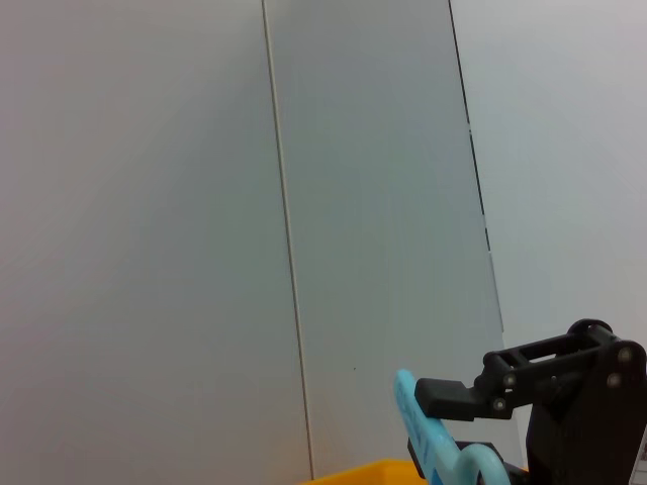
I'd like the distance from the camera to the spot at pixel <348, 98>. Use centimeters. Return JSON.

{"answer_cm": 73.9}

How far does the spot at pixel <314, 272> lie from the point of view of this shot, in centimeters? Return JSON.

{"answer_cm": 63.5}

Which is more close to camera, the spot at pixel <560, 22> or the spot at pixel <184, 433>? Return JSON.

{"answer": "spot at pixel <184, 433>"}

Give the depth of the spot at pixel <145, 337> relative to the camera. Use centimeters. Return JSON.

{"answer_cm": 48.3}

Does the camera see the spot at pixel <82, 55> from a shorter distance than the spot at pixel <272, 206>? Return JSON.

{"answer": true}

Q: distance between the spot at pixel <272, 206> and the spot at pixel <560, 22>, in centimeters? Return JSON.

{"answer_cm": 52.9}

